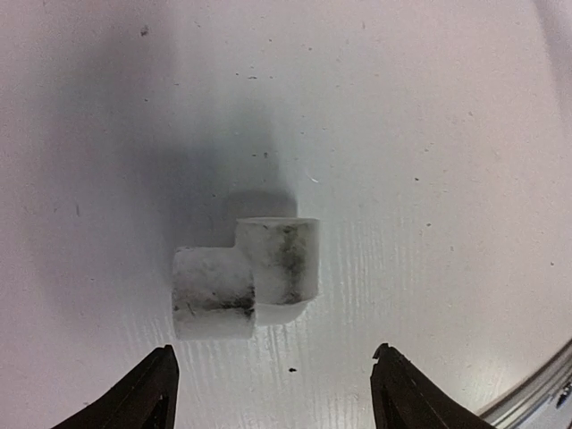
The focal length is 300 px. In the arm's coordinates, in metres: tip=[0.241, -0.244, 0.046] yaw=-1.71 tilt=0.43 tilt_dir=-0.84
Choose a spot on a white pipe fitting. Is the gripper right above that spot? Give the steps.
White pipe fitting: at (269, 268)
Going straight down, the gripper lands at: (250, 305)
Offset right in the picture ≈ 0.001 m
Offset up in the picture ≈ 0.029 m
Picture right, in the arm's axes = (cos(yaw), sin(yaw)) = (cos(-1.71), sin(-1.71)) = (-0.139, -0.990)
Picture up, in the arm's axes = (-sin(yaw), cos(yaw)) = (0.990, -0.139)
Move = offset right · picture right + offset up · picture up = 0.001 · (-0.139, -0.990) + 0.029 · (0.990, -0.139) = (0.029, -0.005) m
Goal = tip + move = (0.241, -0.244) + (0.029, -0.005) = (0.270, -0.249) m
Length of the move = √(0.029² + (-0.005)²) = 0.029 m
Lined up (within 0.02 m)? 0.029 ≥ 0.02, so no
